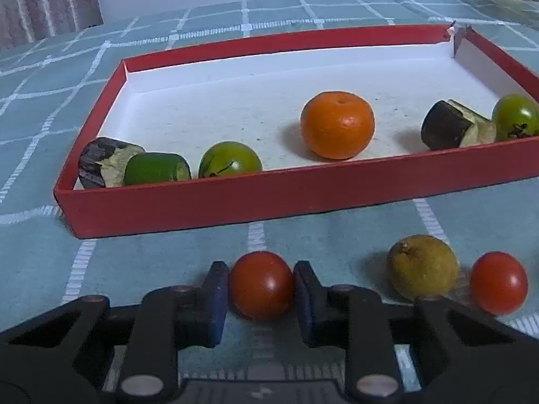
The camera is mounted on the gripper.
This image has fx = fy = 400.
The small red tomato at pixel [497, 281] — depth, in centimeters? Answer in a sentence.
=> Seen from the camera, the small red tomato at pixel [497, 281] lies at a depth of 13.5 centimeters.
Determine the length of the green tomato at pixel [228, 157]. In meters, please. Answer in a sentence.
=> The estimated length of the green tomato at pixel [228, 157] is 0.028 meters.
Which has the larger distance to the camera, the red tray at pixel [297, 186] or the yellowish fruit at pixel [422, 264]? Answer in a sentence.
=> Of the pair the red tray at pixel [297, 186] and the yellowish fruit at pixel [422, 264], the one farther out is the red tray.
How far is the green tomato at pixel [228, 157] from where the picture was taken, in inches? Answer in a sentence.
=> Seen from the camera, the green tomato at pixel [228, 157] lies at a depth of 7.7 inches.
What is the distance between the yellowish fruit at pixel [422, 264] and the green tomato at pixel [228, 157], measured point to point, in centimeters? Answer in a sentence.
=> The distance of the yellowish fruit at pixel [422, 264] from the green tomato at pixel [228, 157] is about 10.3 centimeters.
